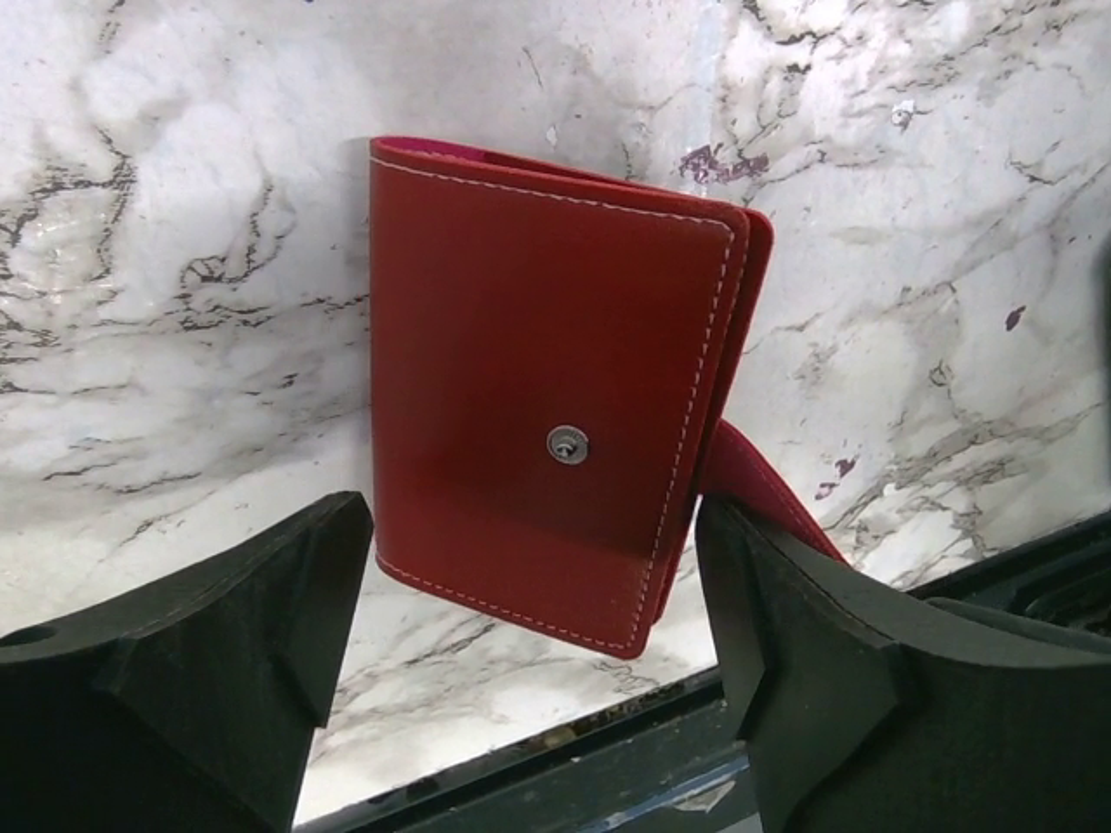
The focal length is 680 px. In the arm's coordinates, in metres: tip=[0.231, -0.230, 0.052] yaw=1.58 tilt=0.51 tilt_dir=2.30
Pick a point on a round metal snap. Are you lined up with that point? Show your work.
Round metal snap: at (568, 443)
Spot straight below the gripper: (530, 511)
Offset right in the picture: about 0.006 m
Offset up in the picture: about 0.019 m
Picture right, in the arm's axes = (cos(yaw), sin(yaw)) = (cos(1.58), sin(1.58)) = (-0.009, 1.000)
Picture up, in the arm's axes = (-sin(yaw), cos(yaw)) = (-1.000, -0.009)
Move = offset right * picture right + offset up * picture up = 0.006 * (-0.009, 1.000) + 0.019 * (-1.000, -0.009) = (-0.019, 0.006) m
New position = tip + move = (0.231, -0.230) + (-0.019, 0.006) = (0.212, -0.224) m
Distance to move = sqrt((-0.019)^2 + 0.006^2) = 0.01992 m
Lined up (within 0.02 m)? 0.01992 < 0.02, so yes
